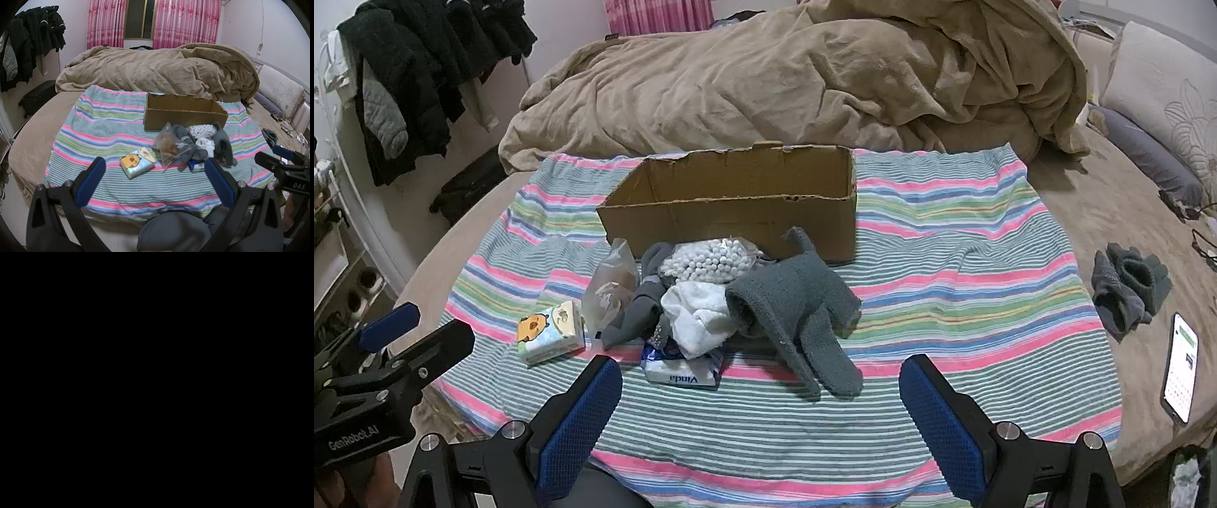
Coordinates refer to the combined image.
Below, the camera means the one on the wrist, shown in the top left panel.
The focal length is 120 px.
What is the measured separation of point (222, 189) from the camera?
69mm

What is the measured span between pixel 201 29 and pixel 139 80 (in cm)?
270.2

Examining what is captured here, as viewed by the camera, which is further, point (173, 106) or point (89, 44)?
point (89, 44)

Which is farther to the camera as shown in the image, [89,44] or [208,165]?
[89,44]

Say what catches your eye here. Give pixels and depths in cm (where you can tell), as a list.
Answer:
- open cardboard box (184,114): 30.7 cm
- striped cloth (96,136): 30.8 cm
- crumpled tan duvet (155,72): 52.8 cm
- cartoon animal (136,162): 22.2 cm
- clear plastic bag (170,145)
- Vinda tissue pack (195,166): 23.1 cm

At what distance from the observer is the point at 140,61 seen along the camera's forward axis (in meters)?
0.61

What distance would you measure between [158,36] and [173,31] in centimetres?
39.0

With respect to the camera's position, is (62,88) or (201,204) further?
(62,88)

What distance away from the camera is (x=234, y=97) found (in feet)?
1.96

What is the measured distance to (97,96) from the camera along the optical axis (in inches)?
16.82

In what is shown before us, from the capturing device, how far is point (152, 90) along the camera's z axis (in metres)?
0.54

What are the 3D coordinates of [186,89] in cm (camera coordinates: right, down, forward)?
(15.1, -16.5, 51.6)

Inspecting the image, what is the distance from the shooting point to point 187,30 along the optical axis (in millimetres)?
1984

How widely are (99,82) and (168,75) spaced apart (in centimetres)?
34.0

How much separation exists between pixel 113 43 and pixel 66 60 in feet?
3.69

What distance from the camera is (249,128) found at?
41.1 cm

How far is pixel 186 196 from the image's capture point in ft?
0.65

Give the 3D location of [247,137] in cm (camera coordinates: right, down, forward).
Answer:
(37.2, 4.7, 36.6)
